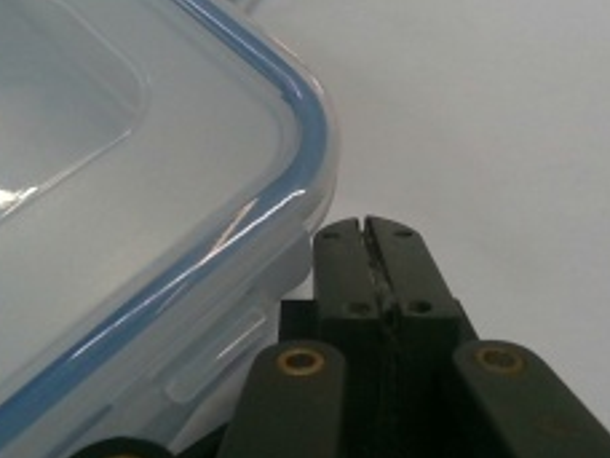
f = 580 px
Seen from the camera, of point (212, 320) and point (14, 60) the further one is point (14, 60).
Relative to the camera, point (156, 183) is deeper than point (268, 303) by 0.024 metres.
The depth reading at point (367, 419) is 0.080 metres.
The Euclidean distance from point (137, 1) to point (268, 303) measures 0.113 metres.
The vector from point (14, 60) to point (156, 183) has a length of 0.068 metres.
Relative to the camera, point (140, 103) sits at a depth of 0.179 metres.
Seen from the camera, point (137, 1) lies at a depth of 0.190 metres.
